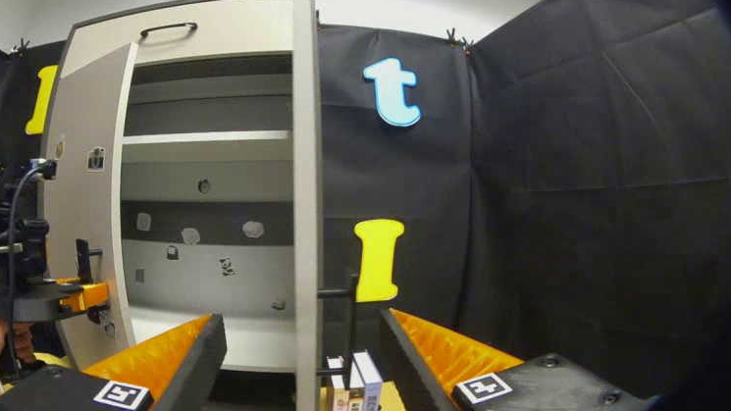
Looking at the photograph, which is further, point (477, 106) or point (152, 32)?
point (477, 106)

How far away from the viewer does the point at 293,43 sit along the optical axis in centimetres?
6.7

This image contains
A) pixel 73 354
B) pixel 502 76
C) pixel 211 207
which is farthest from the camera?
pixel 502 76

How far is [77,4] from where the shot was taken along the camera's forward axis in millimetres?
223

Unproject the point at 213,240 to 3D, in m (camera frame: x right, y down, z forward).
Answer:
(-0.118, 0.034, 0.226)

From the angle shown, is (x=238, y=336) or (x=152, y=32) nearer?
(x=152, y=32)

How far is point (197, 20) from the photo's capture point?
0.130m

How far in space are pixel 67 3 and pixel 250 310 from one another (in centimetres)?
57.5

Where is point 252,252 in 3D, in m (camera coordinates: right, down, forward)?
(-0.087, 0.044, 0.232)

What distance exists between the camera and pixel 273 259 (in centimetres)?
23.5

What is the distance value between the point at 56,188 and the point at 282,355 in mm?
171

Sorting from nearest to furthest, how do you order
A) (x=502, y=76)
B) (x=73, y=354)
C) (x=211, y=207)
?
1. (x=73, y=354)
2. (x=211, y=207)
3. (x=502, y=76)

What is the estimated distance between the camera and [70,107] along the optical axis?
0.328 feet

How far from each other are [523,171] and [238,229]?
27.4 centimetres

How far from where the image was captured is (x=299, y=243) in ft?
0.221

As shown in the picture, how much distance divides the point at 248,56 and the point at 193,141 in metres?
0.061

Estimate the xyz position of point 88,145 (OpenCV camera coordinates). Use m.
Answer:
(-0.120, -0.028, 0.096)

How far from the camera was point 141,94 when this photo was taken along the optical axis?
0.177m

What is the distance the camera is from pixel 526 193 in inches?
11.37

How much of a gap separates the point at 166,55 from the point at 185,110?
0.102 metres

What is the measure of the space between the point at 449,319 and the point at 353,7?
1.728ft

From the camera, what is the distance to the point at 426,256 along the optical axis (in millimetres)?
355

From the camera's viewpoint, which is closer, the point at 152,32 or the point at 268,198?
the point at 152,32
